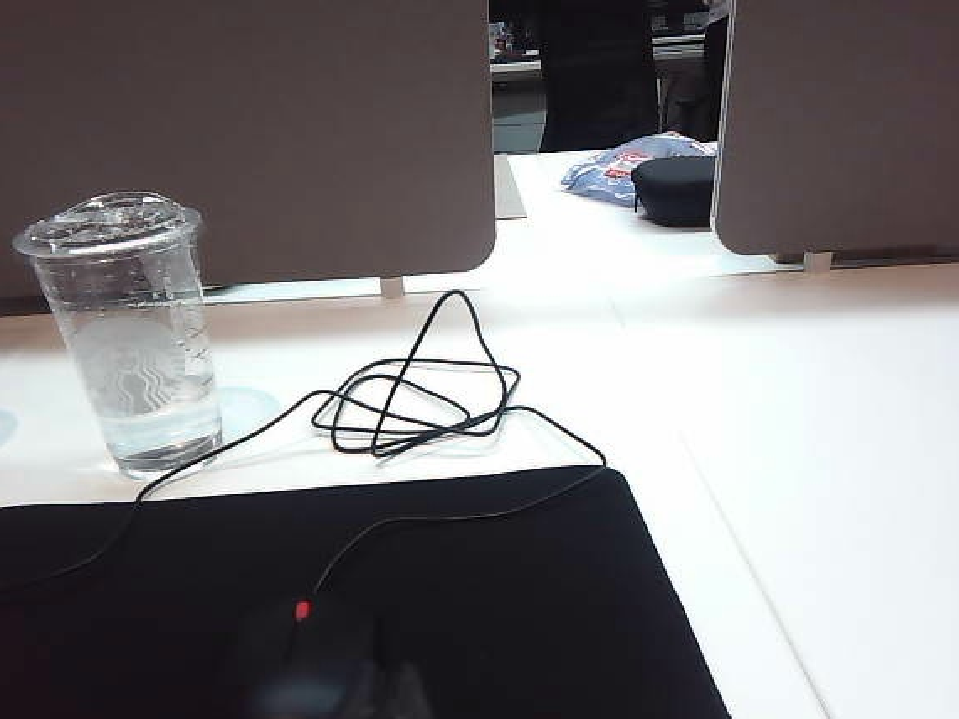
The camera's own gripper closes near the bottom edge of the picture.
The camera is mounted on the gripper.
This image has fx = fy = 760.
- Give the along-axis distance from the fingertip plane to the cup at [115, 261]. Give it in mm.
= 308
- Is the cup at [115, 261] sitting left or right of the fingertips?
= left
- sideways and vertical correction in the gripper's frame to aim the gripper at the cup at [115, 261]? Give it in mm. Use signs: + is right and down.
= -177, 63
